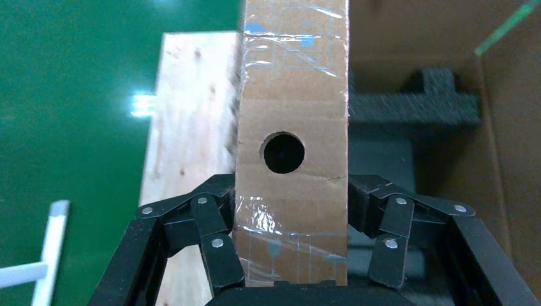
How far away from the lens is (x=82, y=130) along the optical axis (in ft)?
1.520

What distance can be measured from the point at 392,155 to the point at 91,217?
476mm

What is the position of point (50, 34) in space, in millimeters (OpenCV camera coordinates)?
(-396, -219, 493)

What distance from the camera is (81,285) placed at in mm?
435

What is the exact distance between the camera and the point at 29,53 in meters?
0.492

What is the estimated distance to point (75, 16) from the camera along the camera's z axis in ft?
1.611

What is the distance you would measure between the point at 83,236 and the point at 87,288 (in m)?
0.080

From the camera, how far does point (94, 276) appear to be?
0.434 metres

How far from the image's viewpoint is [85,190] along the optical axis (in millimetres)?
451

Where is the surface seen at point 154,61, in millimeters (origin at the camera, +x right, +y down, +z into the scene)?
(-195, -159, 461)

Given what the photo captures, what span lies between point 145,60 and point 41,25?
0.715ft

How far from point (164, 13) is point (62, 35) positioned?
192 millimetres

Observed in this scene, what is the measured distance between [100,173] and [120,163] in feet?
0.129

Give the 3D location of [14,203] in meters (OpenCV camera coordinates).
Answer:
(-0.432, 0.079, 0.463)

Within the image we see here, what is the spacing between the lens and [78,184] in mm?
454

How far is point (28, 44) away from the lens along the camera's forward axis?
1.625 ft

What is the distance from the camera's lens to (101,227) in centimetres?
44.1

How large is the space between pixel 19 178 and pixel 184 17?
1.284ft
